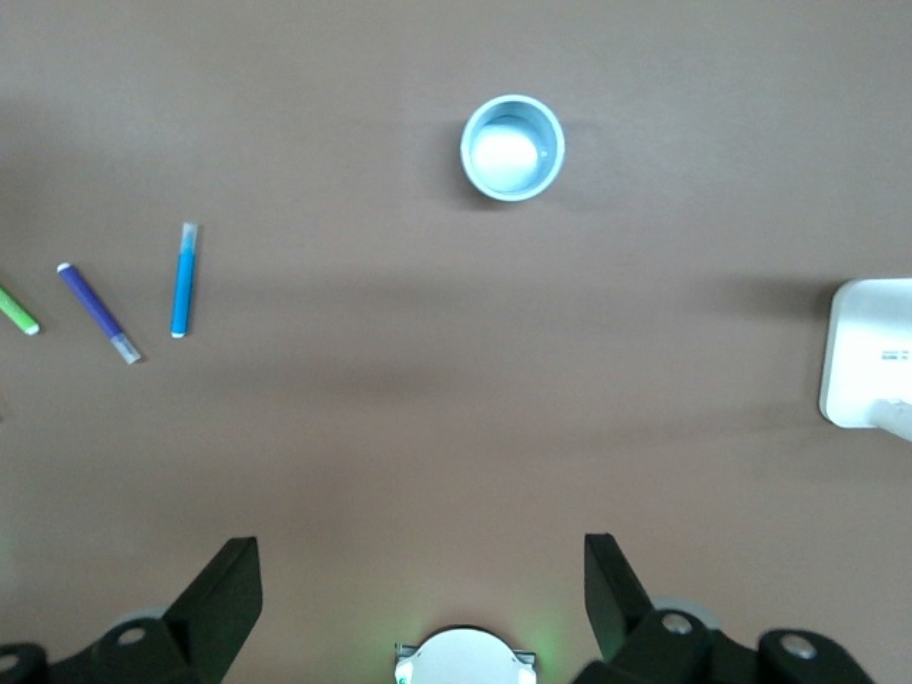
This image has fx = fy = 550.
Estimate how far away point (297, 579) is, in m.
0.719
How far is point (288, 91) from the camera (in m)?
0.570
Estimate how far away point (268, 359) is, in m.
0.644
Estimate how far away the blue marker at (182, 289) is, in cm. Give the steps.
Real size ≈ 13.2 cm
Endpoints: (178, 337), (190, 222)
Size in pixels = √((190 - 178)² + (337 - 222)²) = 116 px
Depth = focal length × real size / size in pixels = 550 × 13.2 / 116 = 62.6 cm
